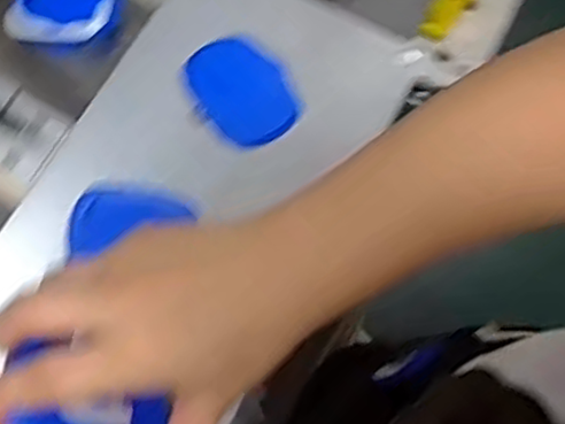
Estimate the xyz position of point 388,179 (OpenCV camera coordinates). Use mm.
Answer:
(45, -16, 358)

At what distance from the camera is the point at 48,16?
1.785 feet

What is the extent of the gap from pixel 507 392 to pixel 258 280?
0.348 feet

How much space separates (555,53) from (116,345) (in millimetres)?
229

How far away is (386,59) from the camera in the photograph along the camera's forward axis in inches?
21.67

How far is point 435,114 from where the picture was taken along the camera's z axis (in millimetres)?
357

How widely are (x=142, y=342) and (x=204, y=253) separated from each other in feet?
0.156

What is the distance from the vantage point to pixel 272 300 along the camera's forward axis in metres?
0.347

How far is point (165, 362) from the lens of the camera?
32.9 centimetres

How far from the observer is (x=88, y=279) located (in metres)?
0.327

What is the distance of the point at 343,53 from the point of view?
0.551m

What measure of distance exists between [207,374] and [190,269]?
44 millimetres

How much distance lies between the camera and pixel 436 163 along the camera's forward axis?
1.171 ft

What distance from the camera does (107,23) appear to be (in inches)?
21.61

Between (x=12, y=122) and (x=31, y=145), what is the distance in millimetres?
21

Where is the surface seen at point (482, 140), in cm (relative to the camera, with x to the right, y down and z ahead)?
(8.5, -3.3, 35.4)

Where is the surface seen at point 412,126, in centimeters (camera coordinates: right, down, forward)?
(5.6, -3.9, 35.8)

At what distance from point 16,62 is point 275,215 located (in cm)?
33.2
